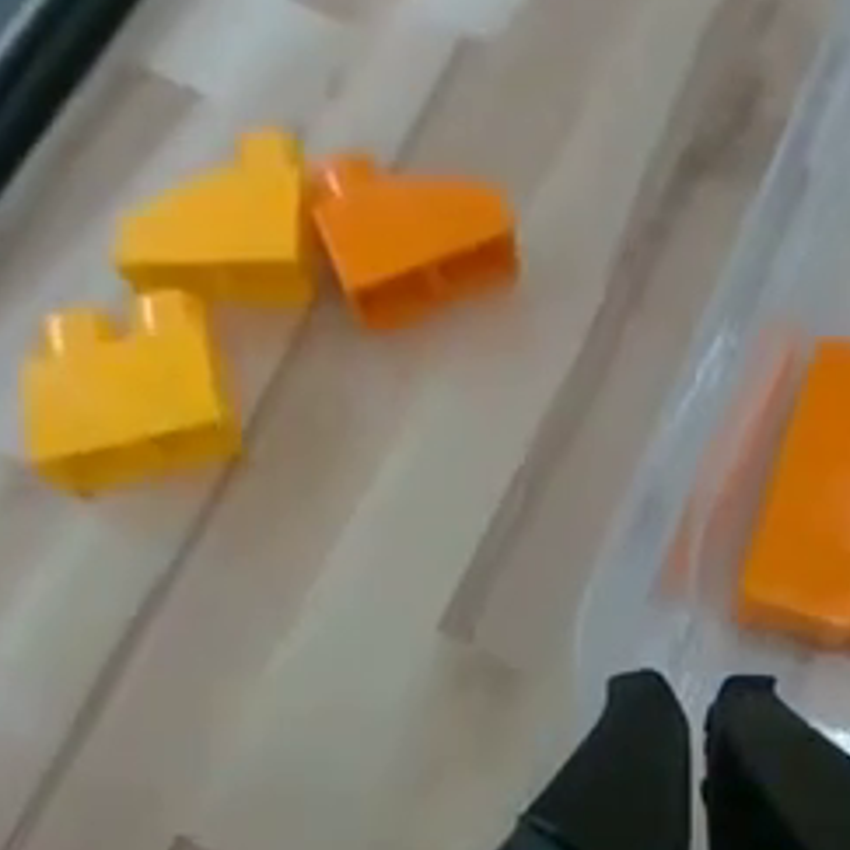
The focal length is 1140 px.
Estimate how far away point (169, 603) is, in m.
0.386
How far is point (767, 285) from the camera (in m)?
0.424
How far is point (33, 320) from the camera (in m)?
0.415
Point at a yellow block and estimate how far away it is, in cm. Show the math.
Location: (215, 243)
Edge pixels: (127, 218), (306, 218)
Span in the image = 306 - 127 = 179 px
Physical span ~ 6.3 cm
Depth = focal length * physical span / span in the image = 1140 * 6.3 / 179 = 40.1 cm
